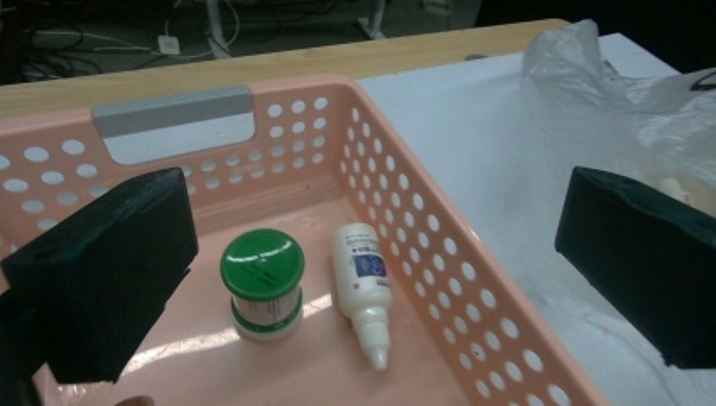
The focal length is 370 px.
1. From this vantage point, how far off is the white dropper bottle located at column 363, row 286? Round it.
20 cm
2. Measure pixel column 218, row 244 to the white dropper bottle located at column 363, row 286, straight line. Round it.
10 cm
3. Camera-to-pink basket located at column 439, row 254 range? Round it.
19 cm
